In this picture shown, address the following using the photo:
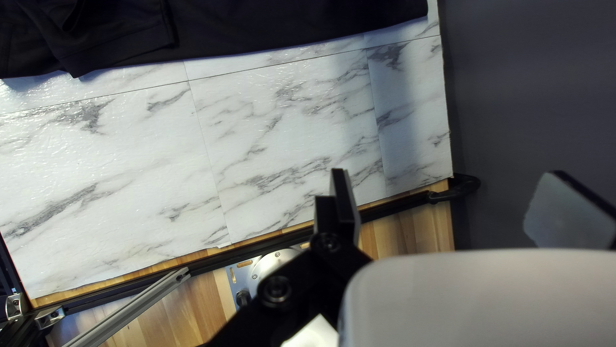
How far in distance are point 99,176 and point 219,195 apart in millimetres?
180

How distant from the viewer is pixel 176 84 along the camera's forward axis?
51.5cm

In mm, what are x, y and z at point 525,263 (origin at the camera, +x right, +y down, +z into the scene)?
(52, 20, 77)

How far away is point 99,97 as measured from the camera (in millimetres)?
489

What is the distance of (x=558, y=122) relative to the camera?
51.5 cm

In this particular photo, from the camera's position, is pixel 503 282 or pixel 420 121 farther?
pixel 420 121

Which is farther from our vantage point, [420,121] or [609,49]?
[420,121]

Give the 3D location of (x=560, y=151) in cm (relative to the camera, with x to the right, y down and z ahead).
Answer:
(40.7, -3.7, 52.5)

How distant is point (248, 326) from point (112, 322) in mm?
438

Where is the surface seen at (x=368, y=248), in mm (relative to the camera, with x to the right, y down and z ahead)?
(139, 145, 668)

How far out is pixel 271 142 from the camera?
572 millimetres

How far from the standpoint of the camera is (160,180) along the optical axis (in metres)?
0.532

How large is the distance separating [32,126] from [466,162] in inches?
29.57

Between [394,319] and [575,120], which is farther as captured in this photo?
[575,120]

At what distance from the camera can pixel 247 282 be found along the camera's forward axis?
0.603 metres

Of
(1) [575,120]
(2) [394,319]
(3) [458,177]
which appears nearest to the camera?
(2) [394,319]

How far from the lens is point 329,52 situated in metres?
0.574

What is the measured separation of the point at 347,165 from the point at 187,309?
1.242 feet

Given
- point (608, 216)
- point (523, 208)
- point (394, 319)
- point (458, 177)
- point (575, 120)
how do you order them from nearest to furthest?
1. point (394, 319)
2. point (608, 216)
3. point (575, 120)
4. point (523, 208)
5. point (458, 177)

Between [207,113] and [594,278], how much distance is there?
0.521 m

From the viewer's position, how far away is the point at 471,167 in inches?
26.96

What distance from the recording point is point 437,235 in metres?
0.713

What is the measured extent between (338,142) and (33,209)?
0.484 metres
